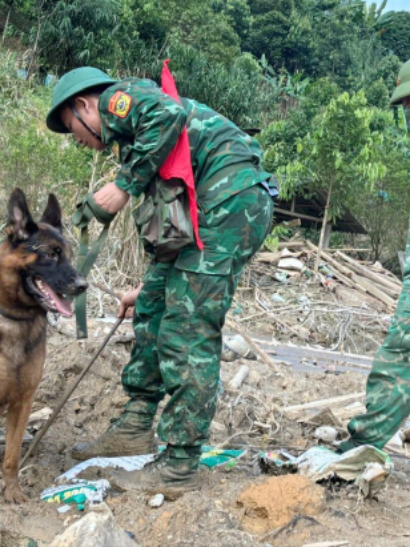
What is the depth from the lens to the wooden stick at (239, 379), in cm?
648.4
